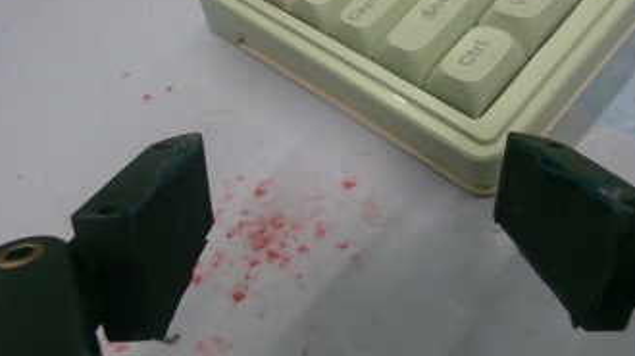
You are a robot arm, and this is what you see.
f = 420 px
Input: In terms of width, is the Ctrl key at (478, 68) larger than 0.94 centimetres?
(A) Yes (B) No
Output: A
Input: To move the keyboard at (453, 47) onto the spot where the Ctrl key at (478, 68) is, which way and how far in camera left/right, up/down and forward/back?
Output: 0.3 centimetres to the right; 0.9 centimetres down; 1.0 centimetres back
